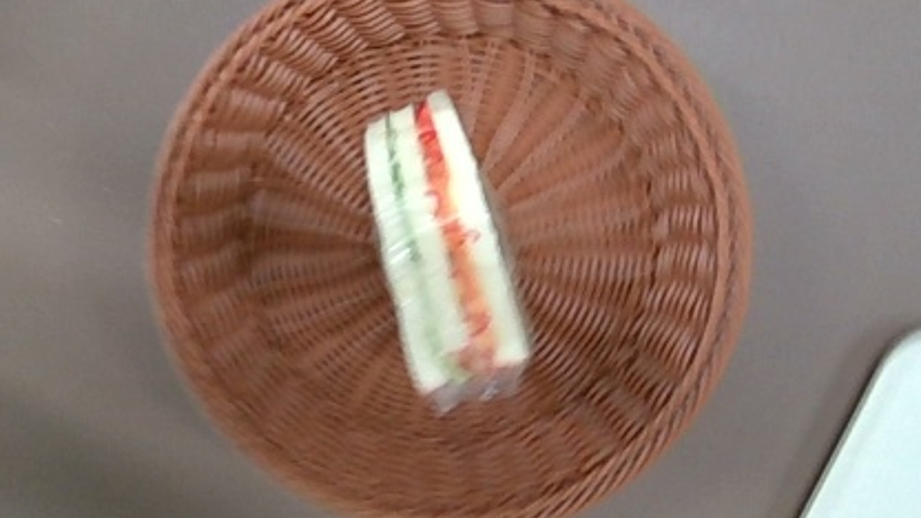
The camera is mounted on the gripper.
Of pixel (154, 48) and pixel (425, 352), pixel (154, 48) is lower.
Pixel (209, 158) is 41 millimeters above the tabletop.
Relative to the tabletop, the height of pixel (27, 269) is 0 millimeters.
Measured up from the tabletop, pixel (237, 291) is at 20 millimeters.
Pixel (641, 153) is 16 millimeters above the tabletop.
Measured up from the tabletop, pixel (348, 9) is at 44 millimeters.
